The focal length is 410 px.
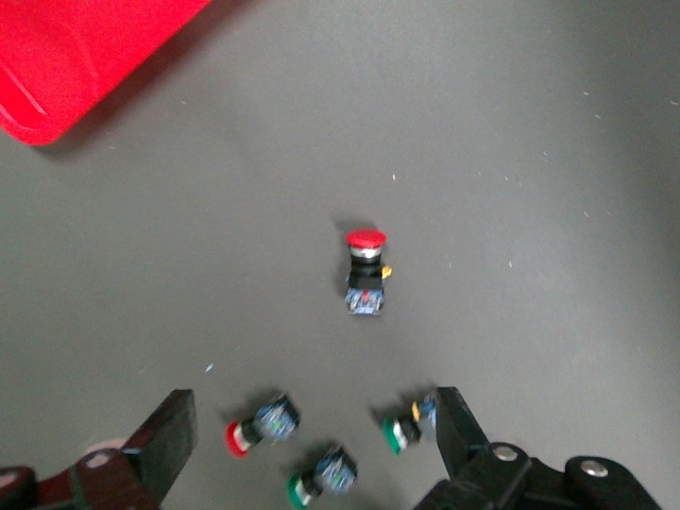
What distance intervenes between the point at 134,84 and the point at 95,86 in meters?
0.038

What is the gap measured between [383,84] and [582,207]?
0.719 ft

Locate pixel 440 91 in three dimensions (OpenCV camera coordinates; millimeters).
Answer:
(87, -150, 366)

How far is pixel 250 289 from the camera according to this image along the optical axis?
43.1 centimetres

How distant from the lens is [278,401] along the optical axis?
455 mm

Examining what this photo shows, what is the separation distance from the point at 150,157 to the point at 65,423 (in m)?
0.345

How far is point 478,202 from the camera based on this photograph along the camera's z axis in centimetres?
39.0

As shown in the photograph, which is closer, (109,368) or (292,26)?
(292,26)

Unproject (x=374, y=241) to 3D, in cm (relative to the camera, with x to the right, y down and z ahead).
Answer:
(2.9, -1.6, 37.7)

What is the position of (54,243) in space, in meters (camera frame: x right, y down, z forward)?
(-0.305, -0.017, 0.431)

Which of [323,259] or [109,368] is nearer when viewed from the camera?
[323,259]

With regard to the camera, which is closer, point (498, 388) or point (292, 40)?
point (292, 40)

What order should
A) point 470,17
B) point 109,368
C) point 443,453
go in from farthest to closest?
point 109,368 → point 470,17 → point 443,453

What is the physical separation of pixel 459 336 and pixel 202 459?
34.0 cm

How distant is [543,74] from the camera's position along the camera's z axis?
0.357 m

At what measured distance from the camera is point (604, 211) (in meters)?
0.384

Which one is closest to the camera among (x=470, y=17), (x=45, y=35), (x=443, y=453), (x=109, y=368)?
(x=443, y=453)

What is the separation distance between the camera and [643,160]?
37.0 cm

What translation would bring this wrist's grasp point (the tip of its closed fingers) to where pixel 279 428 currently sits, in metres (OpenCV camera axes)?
(-0.057, 0.119, 0.275)

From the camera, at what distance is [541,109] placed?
364mm

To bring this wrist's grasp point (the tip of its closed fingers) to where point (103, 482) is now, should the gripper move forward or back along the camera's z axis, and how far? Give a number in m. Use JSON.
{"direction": "back", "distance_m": 0.069}

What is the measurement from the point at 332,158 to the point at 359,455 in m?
0.337

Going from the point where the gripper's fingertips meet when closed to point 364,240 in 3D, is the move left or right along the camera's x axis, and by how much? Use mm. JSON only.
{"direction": "right", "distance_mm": 30}

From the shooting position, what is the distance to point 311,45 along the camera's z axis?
36.3cm

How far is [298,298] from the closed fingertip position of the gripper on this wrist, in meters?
0.269

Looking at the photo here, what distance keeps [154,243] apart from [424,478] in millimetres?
403

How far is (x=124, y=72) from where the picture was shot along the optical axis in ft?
1.145
